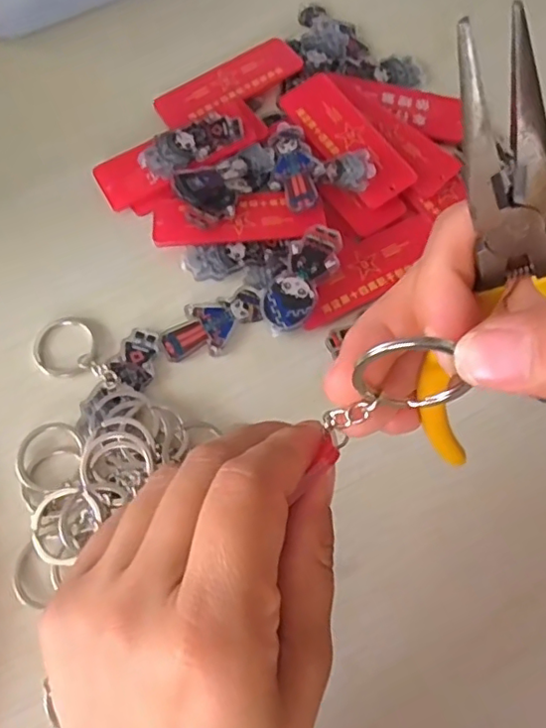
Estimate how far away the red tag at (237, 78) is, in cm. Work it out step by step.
Opposite edges: (162, 120), (295, 51)
Real size ~ 8.3 cm
Size in the image = sqrt((295 - 162)**2 + (120 - 51)**2) = 150 px
Focal length ~ 580 px
Distance = focal length * real size / size in the image = 580 * 8.3 / 150 = 32.1 cm
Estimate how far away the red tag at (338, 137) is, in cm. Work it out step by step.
Opposite edges: (300, 84), (397, 196)
Real size ~ 7.7 cm
Size in the image = sqrt((397 - 300)**2 + (196 - 84)**2) = 148 px
Distance = focal length * real size / size in the image = 580 * 7.7 / 148 = 30.2 cm
